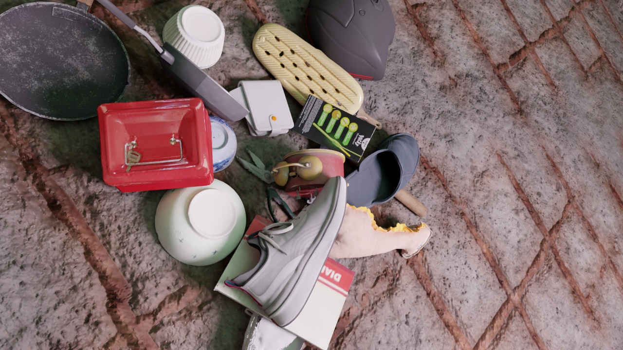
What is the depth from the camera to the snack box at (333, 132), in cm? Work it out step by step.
Edges: (300, 111), (367, 145)
True size across the line of sight ≈ 15.0 cm
Size in the image = √((367 - 300)² + (145 - 111)²) = 75 px
Focal length ≈ 450 px
Depth = focal length · true size / size in the image = 450 · 15.0 / 75 = 90.0 cm
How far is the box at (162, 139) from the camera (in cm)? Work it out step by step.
Edges: (100, 144), (212, 144)
True size across the line of sight ≈ 17.5 cm
Size in the image = 212 - 100 = 112 px
Depth = focal length · true size / size in the image = 450 · 17.5 / 112 = 70.3 cm
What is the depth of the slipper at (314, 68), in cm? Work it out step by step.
Edges: (256, 33), (355, 114)
True size across the line of sight ≈ 26.9 cm
Size in the image = √((355 - 256)² + (114 - 33)²) = 128 px
Depth = focal length · true size / size in the image = 450 · 26.9 / 128 = 94.6 cm
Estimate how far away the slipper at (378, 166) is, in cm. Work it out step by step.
Edges: (347, 203), (416, 140)
True size across the line of sight ≈ 19.5 cm
Size in the image = √((416 - 347)² + (203 - 140)²) = 93 px
Depth = focal length · true size / size in the image = 450 · 19.5 / 93 = 94.4 cm
